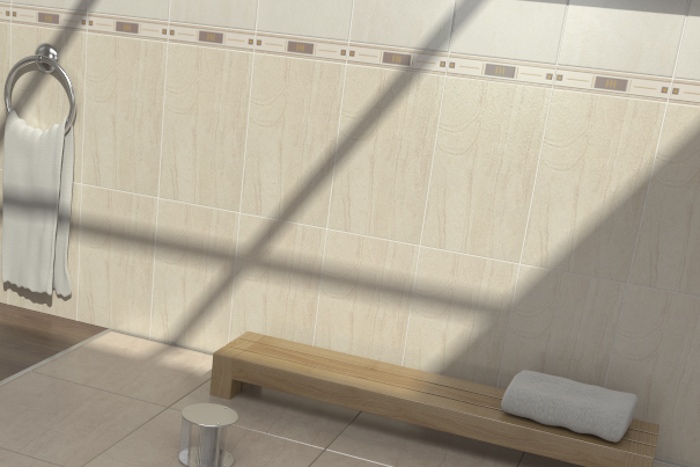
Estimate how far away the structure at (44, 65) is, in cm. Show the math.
Endpoints: (43, 43), (66, 131)
True size ≈ 31.0 cm
Apparent size = √((66 − 43)² + (131 − 43)²) = 91 px
Focal length ≈ 1030 px
Depth = focal length × true size / apparent size = 1030 × 31.0 / 91 = 350.9 cm
